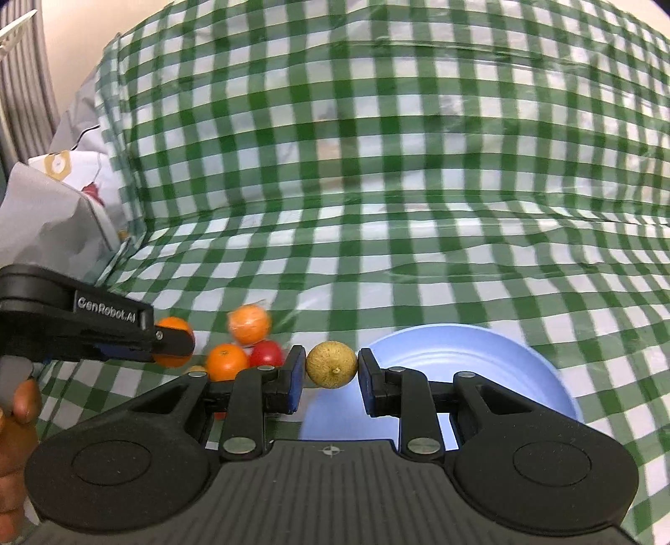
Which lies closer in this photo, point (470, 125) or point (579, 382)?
point (579, 382)

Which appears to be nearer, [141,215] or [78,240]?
[78,240]

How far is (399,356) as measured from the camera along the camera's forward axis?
0.240 metres

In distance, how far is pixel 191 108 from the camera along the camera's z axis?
0.398m

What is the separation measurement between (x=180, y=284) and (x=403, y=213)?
12.12 inches

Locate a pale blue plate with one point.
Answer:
(461,356)

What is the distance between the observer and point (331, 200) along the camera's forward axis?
1.523ft

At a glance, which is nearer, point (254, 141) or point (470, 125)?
point (470, 125)

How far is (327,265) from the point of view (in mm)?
362

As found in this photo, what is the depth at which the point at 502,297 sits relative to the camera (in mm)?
283

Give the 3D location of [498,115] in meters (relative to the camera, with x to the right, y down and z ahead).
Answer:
(0.244, -0.242, 0.366)

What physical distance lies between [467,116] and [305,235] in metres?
0.292

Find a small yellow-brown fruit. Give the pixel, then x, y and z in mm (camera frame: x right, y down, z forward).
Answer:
(332, 364), at (0, 36, 131)

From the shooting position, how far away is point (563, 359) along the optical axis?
22.1 centimetres

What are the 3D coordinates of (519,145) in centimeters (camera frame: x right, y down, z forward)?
(28.4, -20.5, 38.2)

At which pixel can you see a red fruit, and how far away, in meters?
(268, 353), 0.256 meters

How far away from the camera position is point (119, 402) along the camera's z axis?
0.235 meters

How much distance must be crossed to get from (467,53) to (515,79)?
0.082 metres

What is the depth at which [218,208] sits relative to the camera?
0.477m

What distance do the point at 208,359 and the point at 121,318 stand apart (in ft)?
0.499
